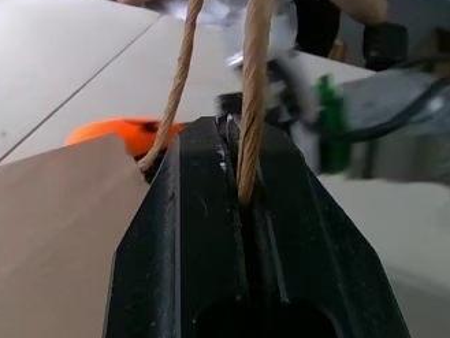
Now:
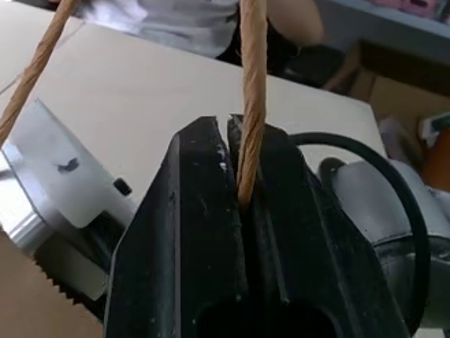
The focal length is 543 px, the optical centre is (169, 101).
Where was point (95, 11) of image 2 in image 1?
[166, 6]
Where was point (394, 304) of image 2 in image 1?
on the gripper
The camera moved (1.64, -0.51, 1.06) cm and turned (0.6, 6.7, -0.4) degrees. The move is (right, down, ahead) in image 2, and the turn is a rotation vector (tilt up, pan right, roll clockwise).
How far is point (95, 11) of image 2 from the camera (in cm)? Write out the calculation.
In image 1: (166, 6)
Lens distortion: small
Without the rotation = (166, 6) rotated by (-0.6, -6.7, 0.4) degrees = (103, 11)
Parallax in x = 103 − 95 = 8 px, too small to triangulate
Depth ≈ 112.0 cm
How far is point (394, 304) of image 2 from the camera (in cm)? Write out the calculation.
In image 1: it moves with the camera, so can't triangulate
Depth ≈ 6.1 cm
